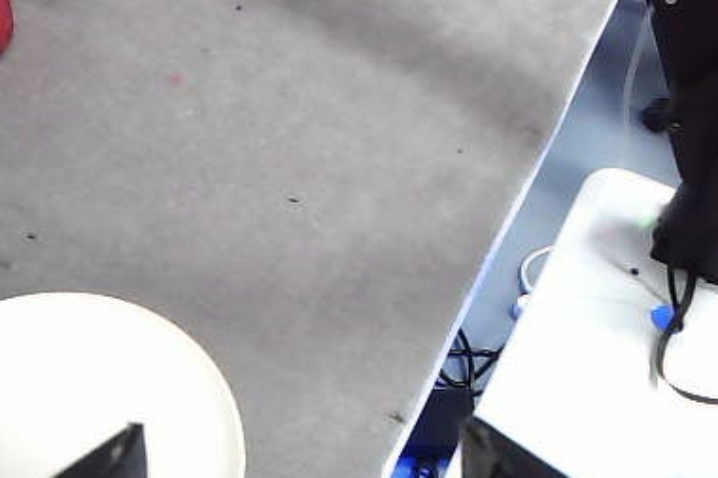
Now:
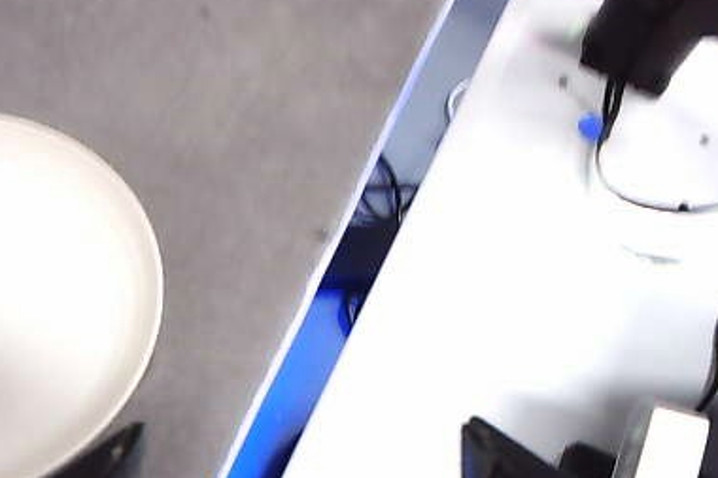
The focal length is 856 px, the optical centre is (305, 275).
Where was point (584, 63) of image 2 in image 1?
[654, 256]
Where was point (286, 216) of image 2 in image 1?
[364, 396]
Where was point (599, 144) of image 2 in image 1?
[669, 336]
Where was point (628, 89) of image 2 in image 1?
[699, 283]
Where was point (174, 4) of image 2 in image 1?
[266, 192]
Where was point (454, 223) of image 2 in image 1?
[530, 410]
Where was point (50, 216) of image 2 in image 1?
[142, 390]
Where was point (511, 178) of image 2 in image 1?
[586, 366]
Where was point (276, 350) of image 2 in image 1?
out of view
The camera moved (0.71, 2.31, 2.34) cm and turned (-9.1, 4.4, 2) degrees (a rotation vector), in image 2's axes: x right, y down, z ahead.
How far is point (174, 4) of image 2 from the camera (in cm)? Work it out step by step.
In image 1: (266, 192)
Lens distortion: small
Without the rotation = (266, 192) rotated by (9.1, -4.4, -2) degrees = (192, 53)
Parallax in y = 53 - 4 = 49 px
Pixels from centre = 53 - 275 = -222 px
Depth = (focal length * move down - pixels from centre * move ahead) / parallax = (856 * 2.31 - (-222) * 2.34) / 49 = (1977.36 - (-519.48)) / 49 = 2496.84 / 49 = 51.0 cm
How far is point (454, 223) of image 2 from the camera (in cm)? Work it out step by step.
In image 1: (530, 410)
Lens distortion: small
Without the rotation = (530, 410) rotated by (9.1, -4.4, -2) degrees = (461, 265)
Parallax in y = 265 - 223 = 42 px
Pixels from centre = 265 - 275 = -10 px
Depth = (focal length * move down - pixels from centre * move ahead) / parallax = (856 * 2.31 - (-10) * 2.34) / 42 = (1977.36 - (-23.4)) / 42 = 2000.76 / 42 = 47.6 cm
